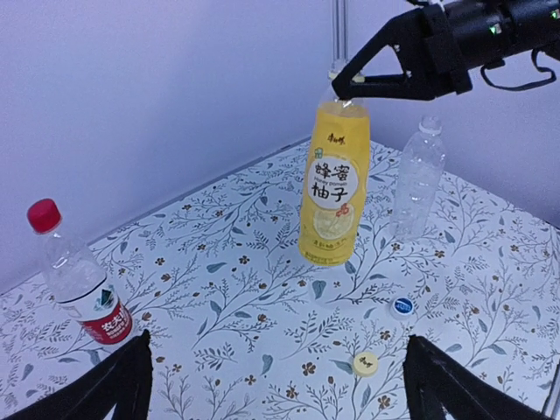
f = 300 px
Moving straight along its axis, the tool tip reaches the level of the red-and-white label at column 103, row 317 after 13.6 centimetres.
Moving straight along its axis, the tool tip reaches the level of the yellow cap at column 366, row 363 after 13.1 centimetres.
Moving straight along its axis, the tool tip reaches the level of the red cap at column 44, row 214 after 12.3 centimetres.
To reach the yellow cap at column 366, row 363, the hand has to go right.
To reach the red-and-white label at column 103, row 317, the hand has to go left.
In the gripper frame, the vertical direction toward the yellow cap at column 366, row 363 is down.
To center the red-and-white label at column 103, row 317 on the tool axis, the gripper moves 19.4 centimetres to the left and 14.4 centimetres down.
